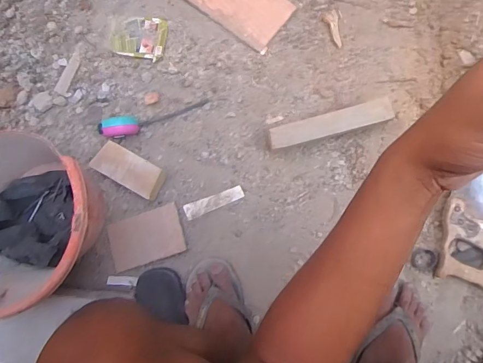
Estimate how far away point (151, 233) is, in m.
0.719
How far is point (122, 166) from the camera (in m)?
0.701
